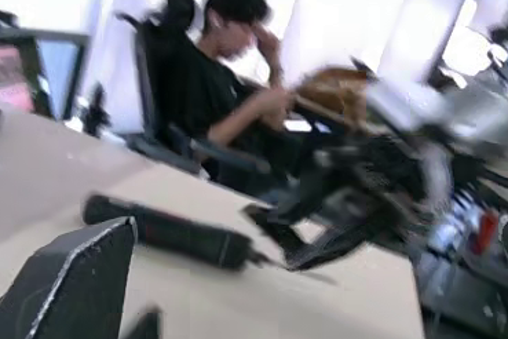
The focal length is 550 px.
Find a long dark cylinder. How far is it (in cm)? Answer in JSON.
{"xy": [170, 230], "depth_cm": 54.4}
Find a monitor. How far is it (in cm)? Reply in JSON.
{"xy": [10, 72], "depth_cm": 98.2}
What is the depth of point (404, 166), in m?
0.35
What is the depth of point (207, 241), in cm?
55.0
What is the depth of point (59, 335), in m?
0.07
